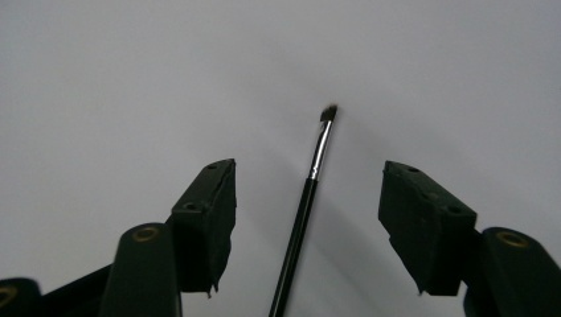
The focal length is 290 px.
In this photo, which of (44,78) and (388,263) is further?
(44,78)

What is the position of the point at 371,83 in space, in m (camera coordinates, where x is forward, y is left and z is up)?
(0.199, -0.063, 0.052)

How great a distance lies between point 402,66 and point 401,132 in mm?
52

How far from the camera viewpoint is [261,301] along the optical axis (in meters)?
0.155

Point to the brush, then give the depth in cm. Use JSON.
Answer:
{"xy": [301, 218], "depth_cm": 16.9}

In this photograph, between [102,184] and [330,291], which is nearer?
[330,291]

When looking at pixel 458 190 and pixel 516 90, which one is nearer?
pixel 458 190

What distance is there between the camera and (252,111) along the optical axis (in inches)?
7.64

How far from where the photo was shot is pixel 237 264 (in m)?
0.162

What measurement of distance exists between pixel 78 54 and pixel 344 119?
0.202 metres

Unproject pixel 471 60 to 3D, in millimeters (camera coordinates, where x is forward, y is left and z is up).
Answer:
(203, -136, 70)

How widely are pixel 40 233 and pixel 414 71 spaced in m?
0.263

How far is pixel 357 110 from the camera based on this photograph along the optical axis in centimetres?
19.2

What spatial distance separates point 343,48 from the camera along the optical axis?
0.209 m

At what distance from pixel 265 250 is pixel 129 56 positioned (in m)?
0.173

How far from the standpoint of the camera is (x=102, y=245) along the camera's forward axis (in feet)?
0.552

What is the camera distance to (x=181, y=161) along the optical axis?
0.184m

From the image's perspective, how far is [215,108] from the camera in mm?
196
